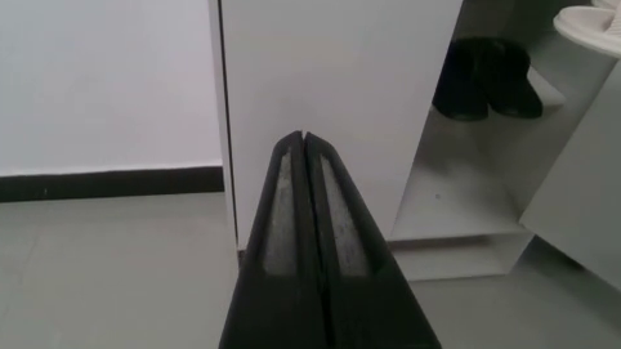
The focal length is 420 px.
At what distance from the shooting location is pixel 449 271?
737mm

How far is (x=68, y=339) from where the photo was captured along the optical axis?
0.60 m

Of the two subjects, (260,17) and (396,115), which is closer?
(260,17)

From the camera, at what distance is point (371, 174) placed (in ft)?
1.73

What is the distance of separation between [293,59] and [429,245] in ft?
1.58

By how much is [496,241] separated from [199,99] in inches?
21.96

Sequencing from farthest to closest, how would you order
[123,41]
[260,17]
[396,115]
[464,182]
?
1. [464,182]
2. [123,41]
3. [396,115]
4. [260,17]

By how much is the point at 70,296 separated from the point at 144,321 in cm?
13.8

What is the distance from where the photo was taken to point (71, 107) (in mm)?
665

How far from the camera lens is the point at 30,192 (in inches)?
29.80

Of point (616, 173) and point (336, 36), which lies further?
point (616, 173)

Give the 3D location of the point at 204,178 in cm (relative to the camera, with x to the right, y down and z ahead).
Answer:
(-20.7, 0.7, 80.3)

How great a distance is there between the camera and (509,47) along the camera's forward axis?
1.985 ft

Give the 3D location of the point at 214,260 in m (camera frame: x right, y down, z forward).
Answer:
(-0.168, 0.150, 0.727)

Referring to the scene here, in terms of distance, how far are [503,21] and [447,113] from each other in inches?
10.78

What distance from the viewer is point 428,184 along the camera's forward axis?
0.72 meters

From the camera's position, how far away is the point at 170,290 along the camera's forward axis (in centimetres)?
67.6

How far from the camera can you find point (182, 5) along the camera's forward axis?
0.59 m

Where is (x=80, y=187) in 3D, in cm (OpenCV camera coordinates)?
(-44.0, 2.5, 76.8)

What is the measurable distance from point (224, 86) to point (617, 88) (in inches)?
16.92

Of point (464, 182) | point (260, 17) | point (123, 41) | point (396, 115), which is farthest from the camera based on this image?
point (464, 182)

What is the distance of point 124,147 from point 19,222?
251 mm

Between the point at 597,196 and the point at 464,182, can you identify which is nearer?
the point at 597,196
